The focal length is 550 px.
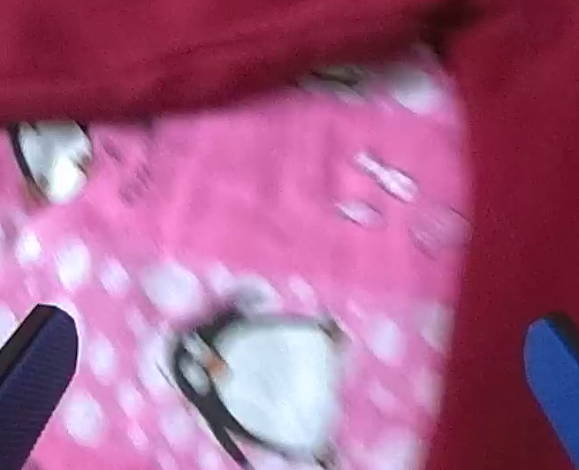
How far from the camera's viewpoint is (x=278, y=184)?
0.595 feet

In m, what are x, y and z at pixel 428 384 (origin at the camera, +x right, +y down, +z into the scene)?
(0.040, 0.045, 0.151)

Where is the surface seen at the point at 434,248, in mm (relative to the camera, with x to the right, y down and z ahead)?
(46, 5, 169)

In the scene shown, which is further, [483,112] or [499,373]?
[483,112]

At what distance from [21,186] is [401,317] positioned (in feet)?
0.45

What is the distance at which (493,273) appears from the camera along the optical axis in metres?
0.15

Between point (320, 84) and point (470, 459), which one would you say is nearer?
point (470, 459)

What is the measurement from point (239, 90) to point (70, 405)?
0.12 meters

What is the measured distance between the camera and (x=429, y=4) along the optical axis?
0.623 feet

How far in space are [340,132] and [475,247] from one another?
0.213 ft

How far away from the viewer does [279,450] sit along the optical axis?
0.14m

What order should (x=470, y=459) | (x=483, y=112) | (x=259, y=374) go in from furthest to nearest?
(x=483, y=112), (x=259, y=374), (x=470, y=459)

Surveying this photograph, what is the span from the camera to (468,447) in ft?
0.42

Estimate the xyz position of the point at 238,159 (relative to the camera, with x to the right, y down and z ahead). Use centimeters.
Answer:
(-1.8, -2.6, 18.5)

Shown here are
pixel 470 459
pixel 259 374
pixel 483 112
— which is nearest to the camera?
pixel 470 459

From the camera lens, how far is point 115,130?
18.9 centimetres

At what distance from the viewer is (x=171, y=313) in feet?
0.53

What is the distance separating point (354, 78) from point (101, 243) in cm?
11.1

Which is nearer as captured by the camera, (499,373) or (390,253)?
(499,373)

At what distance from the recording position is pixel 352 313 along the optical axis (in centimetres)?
16.2

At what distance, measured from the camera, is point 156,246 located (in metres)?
0.17

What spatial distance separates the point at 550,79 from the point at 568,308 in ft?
0.29
